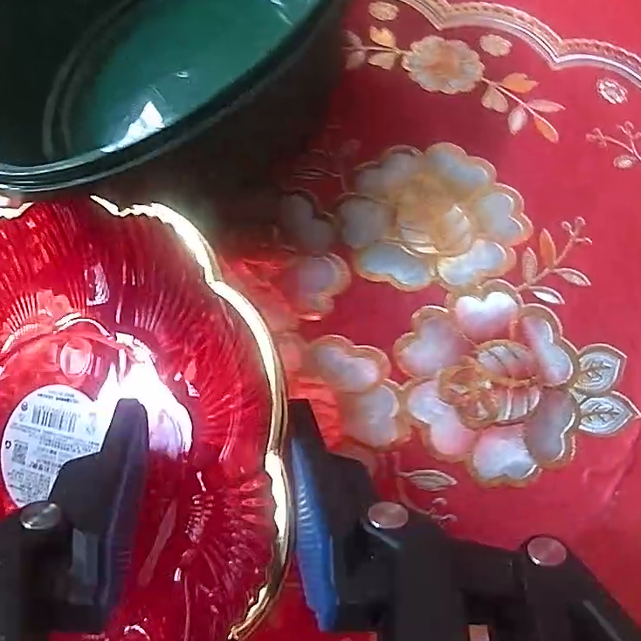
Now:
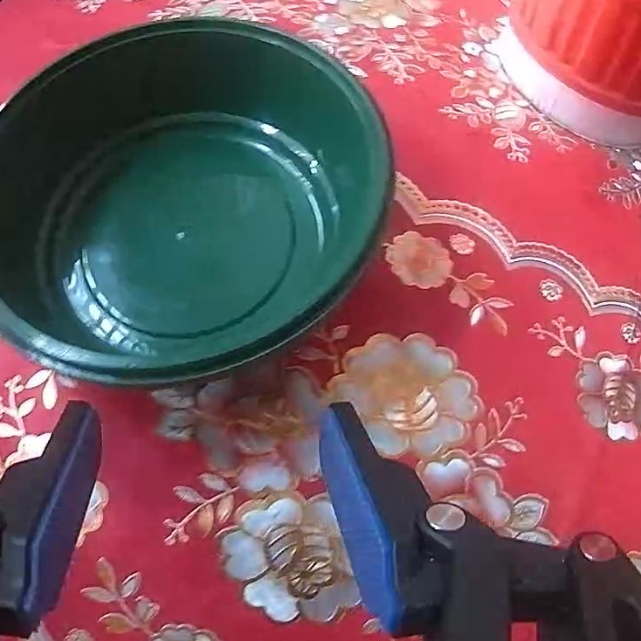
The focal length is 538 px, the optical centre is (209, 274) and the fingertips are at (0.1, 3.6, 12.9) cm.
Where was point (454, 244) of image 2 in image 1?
[485, 46]
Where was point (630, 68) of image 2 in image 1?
out of view
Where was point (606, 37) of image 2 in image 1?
out of view
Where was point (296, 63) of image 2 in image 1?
out of view
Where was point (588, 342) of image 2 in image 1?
out of view
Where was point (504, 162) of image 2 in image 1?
out of view
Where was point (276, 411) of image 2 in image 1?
[272, 240]
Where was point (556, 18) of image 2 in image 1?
out of view
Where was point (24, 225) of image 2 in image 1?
[27, 106]
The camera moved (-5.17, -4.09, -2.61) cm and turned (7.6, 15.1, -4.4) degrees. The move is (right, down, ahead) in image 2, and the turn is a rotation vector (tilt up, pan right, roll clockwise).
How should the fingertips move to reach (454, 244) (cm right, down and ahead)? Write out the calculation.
Match in image 1: (485, 46)
Lens distortion: too large to triangulate
Depth by eye ≈ 22.7 cm
Right of the camera ≈ 11.2 cm
Down from the camera ≈ -1.3 cm
Offset = (right, down, depth) - fingertips = (11.2, -1.3, 22.7) - (0.1, 3.6, 12.9) = (11.1, -4.9, 9.8) cm
Between the fingers? no
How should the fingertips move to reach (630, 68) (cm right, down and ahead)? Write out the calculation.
Match in image 1: out of view, so can't triangulate
Depth by eye ≈ 19.8 cm
Right of the camera ≈ 21.7 cm
Down from the camera ≈ -10.6 cm
Offset = (right, down, depth) - fingertips = (21.7, -10.6, 19.8) - (0.1, 3.6, 12.9) = (21.6, -14.2, 6.9) cm
Between the fingers? no
